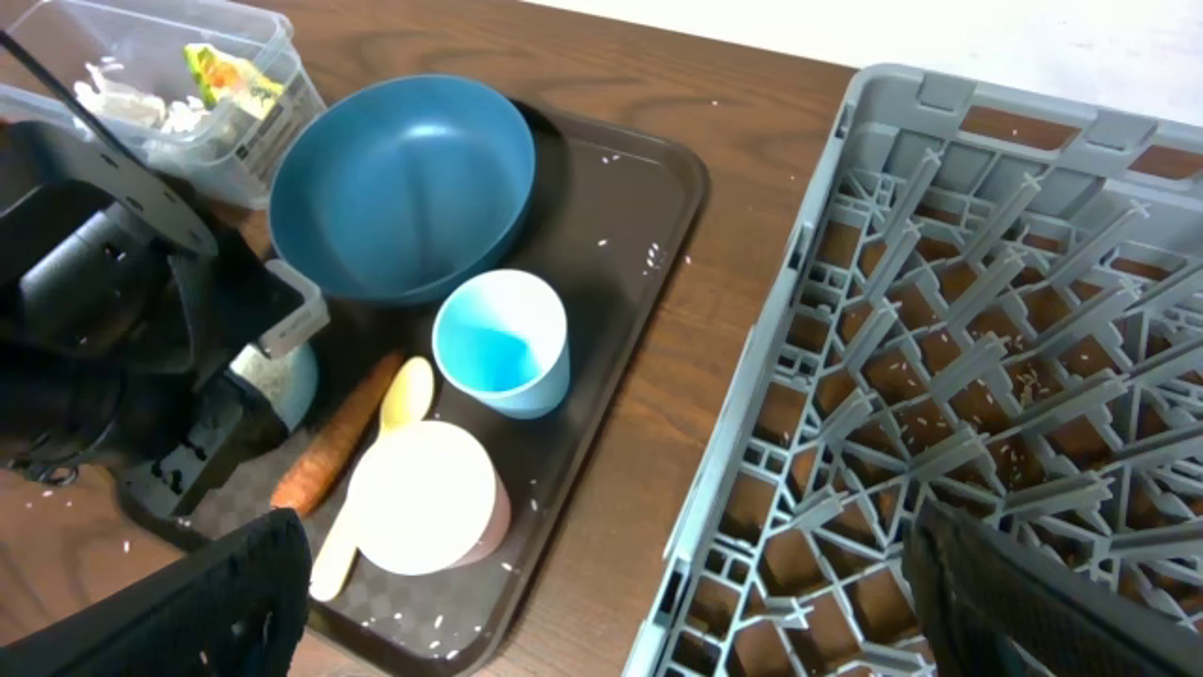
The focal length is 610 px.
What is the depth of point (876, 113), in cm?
39.4
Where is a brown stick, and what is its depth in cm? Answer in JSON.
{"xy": [307, 482], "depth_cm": 38.0}
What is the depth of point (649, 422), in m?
0.400
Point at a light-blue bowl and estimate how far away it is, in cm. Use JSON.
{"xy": [403, 185], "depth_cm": 49.8}
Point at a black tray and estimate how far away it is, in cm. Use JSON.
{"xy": [621, 181], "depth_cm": 47.7}
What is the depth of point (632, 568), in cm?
36.4
